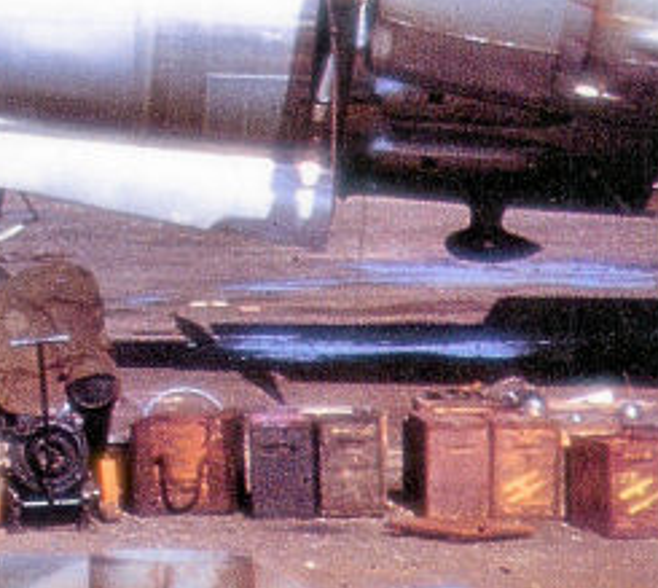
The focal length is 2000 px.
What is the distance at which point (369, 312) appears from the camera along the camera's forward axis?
2212cm

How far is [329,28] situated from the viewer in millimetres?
15515

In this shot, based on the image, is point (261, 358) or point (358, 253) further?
point (358, 253)

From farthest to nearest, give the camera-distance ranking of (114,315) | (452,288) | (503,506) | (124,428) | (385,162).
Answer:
(452,288) > (114,315) > (385,162) > (124,428) > (503,506)

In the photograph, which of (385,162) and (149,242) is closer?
(385,162)

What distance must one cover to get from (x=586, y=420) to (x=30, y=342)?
3497mm

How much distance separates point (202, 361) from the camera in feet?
56.1

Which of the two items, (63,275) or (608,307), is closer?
(63,275)

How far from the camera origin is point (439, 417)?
1168 cm

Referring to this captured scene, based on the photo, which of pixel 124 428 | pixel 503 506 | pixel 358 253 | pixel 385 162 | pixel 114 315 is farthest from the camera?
pixel 358 253

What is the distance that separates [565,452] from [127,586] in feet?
21.2

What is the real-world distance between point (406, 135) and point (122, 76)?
90.9 inches

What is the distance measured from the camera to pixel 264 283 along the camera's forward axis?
26.1 metres

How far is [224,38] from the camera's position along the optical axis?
15.7m

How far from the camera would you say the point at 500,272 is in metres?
28.0

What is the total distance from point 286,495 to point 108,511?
103 centimetres

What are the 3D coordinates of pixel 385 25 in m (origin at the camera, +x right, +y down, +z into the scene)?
(0.40, -1.90, 14.18)

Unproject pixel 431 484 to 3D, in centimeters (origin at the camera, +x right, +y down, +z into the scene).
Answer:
(59, 110, 1154)

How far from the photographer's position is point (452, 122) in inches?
623

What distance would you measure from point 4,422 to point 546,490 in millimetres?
3176

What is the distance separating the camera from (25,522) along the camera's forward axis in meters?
10.9

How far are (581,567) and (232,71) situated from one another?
659 cm

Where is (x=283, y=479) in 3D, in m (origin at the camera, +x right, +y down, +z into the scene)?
(-0.26, 1.07, 11.52)
